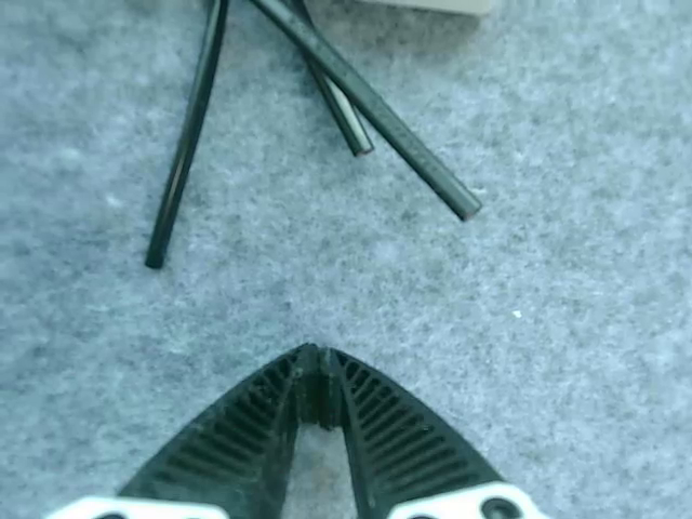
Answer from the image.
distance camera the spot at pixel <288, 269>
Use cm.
12.1
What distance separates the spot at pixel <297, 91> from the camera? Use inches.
4.7
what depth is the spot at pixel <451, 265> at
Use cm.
12.5
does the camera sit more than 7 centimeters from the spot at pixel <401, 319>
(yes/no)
yes
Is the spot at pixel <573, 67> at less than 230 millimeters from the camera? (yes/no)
yes
